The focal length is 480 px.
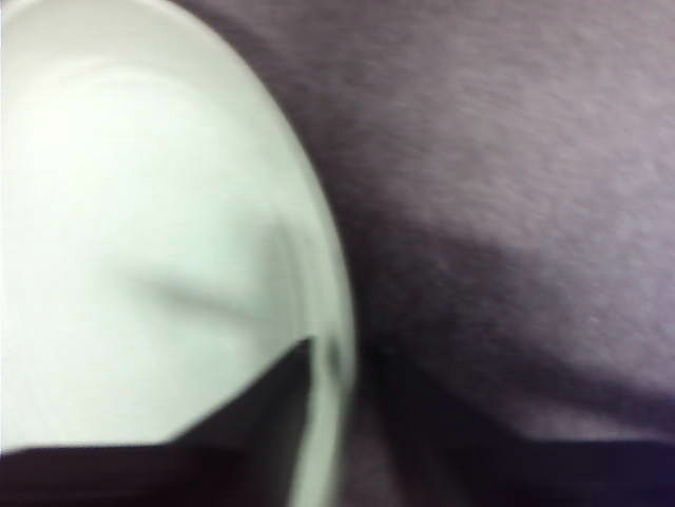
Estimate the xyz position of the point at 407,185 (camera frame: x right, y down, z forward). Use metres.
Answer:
(0.017, -0.019, 0.129)

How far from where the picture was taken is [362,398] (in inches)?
5.51

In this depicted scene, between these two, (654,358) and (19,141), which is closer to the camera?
(654,358)

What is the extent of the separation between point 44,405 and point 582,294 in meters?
0.18

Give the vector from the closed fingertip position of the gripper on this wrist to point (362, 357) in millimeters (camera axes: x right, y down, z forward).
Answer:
(5, 3, 7)

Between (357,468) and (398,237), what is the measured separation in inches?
2.75

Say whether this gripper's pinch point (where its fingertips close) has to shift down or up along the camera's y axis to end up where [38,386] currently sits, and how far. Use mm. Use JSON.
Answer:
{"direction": "down", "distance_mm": 22}

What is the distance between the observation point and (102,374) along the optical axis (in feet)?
0.55

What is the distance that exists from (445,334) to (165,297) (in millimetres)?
90

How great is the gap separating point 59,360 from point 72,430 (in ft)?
0.08

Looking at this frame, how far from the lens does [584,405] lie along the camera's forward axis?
0.12 metres

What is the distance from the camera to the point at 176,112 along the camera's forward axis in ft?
0.49

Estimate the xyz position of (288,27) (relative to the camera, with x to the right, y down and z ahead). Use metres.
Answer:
(-0.016, -0.065, 0.139)

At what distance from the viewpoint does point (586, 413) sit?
11.5cm

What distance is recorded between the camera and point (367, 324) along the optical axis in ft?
0.46

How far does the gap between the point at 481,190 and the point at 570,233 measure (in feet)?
0.07

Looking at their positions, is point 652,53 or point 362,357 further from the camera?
point 362,357

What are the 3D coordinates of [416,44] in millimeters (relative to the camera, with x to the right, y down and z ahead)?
(18, -54, 124)

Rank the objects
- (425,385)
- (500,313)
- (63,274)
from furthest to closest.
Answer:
1. (63,274)
2. (500,313)
3. (425,385)

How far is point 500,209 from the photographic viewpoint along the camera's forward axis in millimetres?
119

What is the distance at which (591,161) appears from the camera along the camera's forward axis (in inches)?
4.28

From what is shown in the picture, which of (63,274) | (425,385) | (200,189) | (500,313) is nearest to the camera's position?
(425,385)

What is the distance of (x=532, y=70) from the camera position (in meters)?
0.11

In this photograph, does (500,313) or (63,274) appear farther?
(63,274)

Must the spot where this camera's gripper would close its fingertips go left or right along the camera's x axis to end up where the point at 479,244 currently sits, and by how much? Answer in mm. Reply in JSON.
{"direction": "right", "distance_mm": 34}

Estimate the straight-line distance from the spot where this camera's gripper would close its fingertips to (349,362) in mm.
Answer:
5

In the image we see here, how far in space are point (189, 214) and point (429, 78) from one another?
3.23 inches
